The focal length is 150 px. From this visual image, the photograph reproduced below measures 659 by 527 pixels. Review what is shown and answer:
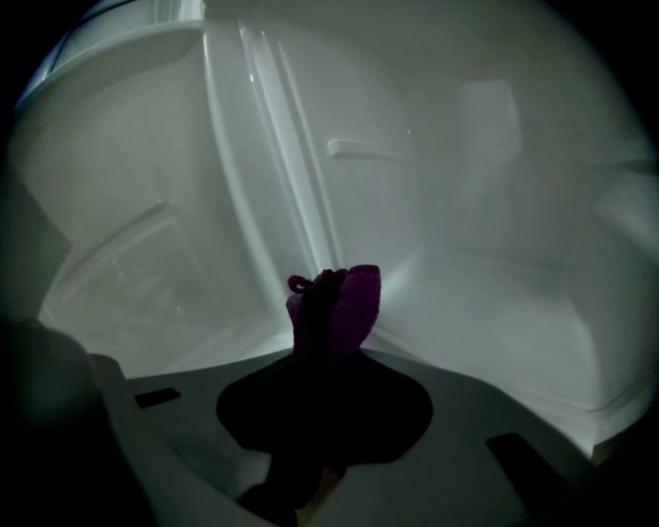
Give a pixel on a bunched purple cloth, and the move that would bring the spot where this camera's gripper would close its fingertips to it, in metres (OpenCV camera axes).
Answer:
(345, 293), offset (0.016, -0.038, -0.023)

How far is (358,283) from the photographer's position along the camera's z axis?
0.281ft

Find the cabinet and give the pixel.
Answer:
[484,145]

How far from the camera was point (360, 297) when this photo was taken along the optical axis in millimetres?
84
